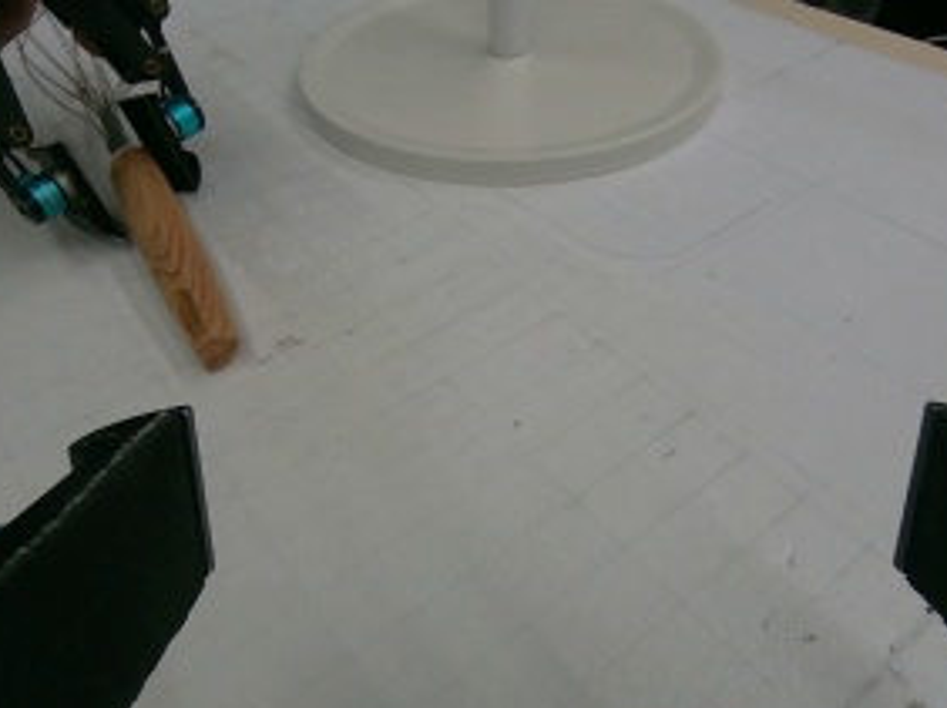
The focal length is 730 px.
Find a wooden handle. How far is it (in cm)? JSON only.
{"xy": [159, 226], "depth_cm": 26.0}
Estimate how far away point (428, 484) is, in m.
0.203
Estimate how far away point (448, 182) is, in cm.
30.6
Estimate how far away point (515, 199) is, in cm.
29.6
